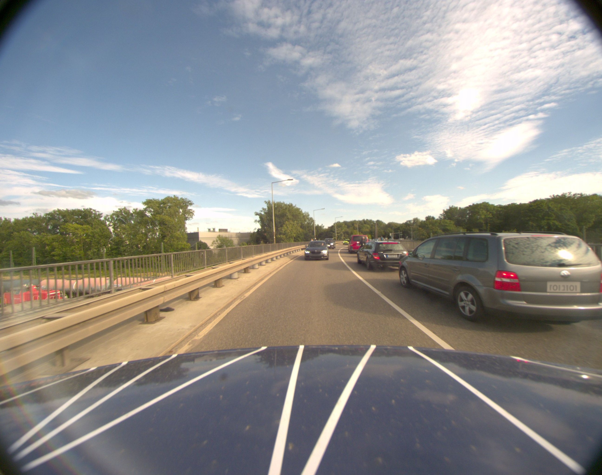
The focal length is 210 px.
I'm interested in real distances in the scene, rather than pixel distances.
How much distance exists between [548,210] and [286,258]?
108359 mm

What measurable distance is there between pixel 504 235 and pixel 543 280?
94.7 metres

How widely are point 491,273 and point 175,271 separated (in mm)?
9683

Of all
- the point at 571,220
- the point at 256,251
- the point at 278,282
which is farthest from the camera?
the point at 571,220

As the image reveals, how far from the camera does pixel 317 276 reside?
919 centimetres

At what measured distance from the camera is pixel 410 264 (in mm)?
5877

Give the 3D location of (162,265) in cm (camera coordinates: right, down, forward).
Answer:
(-517, 95, 784)

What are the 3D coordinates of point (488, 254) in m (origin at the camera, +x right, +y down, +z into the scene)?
(3.17, 0.24, 3.58)

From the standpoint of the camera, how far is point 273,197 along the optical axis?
84.7 ft

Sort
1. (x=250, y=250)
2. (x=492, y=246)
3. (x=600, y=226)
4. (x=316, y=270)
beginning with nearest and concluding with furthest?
(x=492, y=246)
(x=316, y=270)
(x=250, y=250)
(x=600, y=226)

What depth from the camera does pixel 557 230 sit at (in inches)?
2986

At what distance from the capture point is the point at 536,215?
76.9m

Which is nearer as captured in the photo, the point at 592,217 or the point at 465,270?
the point at 465,270

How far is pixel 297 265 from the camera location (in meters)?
13.3

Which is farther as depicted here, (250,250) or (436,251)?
(250,250)

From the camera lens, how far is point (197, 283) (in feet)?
15.2

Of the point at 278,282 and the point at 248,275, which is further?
the point at 248,275

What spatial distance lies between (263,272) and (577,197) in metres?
127

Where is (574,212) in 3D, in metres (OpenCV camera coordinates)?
(99.07, -10.08, 76.80)

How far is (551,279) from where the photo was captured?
123 inches

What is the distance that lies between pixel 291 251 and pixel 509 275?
53.9ft

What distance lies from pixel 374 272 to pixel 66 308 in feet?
34.1

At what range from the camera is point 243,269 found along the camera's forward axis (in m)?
7.74
